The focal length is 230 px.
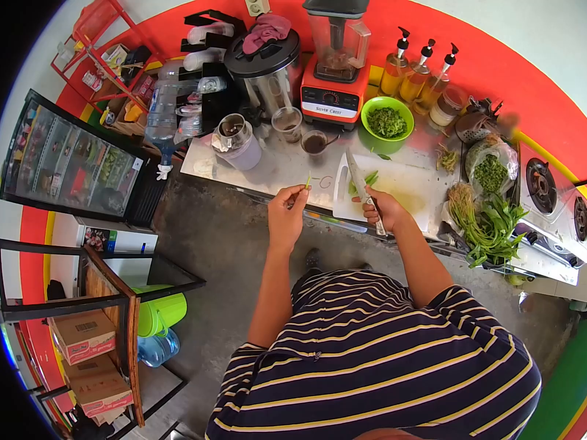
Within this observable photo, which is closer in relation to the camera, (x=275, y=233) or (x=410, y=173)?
(x=275, y=233)

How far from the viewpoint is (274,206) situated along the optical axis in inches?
17.60

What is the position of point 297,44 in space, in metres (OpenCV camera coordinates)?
(-0.013, -0.462, 0.461)

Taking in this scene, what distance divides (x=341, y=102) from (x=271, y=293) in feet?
1.741

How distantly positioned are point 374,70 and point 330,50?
0.257 metres

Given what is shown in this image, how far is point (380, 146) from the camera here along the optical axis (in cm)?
72.1

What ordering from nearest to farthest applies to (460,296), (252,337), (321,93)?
(460,296), (252,337), (321,93)

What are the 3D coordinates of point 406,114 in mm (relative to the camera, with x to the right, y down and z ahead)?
(352, -348, 607)

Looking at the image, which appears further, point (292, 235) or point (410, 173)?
point (410, 173)

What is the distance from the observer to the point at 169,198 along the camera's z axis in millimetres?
1626

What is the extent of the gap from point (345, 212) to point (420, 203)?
0.240 metres

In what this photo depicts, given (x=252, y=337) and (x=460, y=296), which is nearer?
(x=460, y=296)

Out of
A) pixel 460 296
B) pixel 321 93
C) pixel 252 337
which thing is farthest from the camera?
pixel 321 93

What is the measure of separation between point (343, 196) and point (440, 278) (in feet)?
1.230

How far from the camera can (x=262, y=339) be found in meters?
0.388

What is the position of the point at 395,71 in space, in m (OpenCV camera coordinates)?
(0.283, -0.452, 0.516)

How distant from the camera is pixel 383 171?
0.640 metres

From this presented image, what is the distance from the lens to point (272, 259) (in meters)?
0.427

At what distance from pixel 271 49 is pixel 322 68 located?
0.153m

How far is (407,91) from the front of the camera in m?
0.575

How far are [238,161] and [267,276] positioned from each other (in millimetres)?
433

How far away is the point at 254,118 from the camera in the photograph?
0.634m

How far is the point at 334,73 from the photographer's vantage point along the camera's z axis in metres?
0.522
